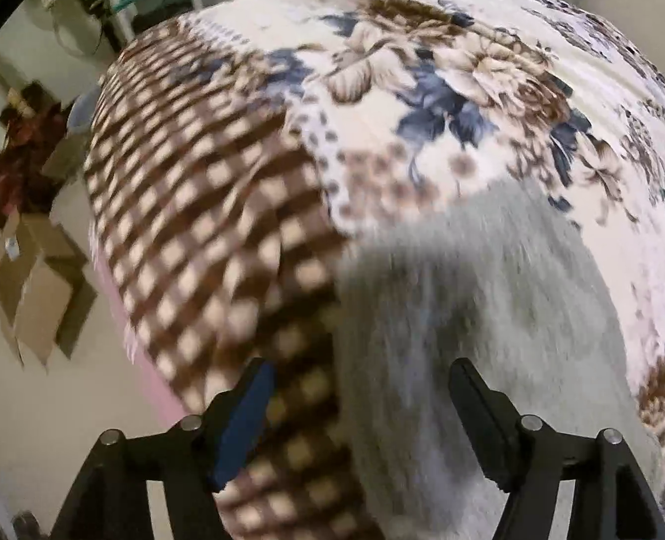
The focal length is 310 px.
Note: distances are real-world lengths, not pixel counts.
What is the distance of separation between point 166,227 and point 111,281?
0.08 m

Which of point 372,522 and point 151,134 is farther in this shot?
point 151,134

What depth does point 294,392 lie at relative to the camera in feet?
0.56

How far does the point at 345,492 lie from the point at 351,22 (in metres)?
0.47

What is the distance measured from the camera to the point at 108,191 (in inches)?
8.83

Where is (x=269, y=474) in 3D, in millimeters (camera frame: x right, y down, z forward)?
(-42, 125, 154)

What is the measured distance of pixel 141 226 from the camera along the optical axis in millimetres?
206

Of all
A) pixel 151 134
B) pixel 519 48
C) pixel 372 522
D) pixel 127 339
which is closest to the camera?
pixel 372 522

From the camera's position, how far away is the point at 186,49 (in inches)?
10.78

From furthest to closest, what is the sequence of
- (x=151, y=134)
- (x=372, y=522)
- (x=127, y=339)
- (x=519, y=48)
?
(x=519, y=48), (x=151, y=134), (x=127, y=339), (x=372, y=522)

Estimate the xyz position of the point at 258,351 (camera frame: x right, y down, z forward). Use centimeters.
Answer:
(-4.5, 4.8, 17.2)

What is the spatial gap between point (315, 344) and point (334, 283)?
0.131 feet

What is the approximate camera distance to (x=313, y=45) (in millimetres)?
274

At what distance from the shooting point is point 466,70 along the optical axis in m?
0.27

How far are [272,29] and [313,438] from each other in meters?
0.42

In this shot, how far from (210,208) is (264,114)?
0.09 m

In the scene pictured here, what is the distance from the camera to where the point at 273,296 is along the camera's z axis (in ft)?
0.60

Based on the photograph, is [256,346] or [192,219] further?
[192,219]

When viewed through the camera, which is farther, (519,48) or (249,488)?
(519,48)

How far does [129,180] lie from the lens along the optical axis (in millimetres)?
220

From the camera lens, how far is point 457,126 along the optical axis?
0.774 ft

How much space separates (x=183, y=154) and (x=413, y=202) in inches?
7.41

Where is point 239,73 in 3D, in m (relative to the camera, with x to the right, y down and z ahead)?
(-0.100, -0.203, 0.256)
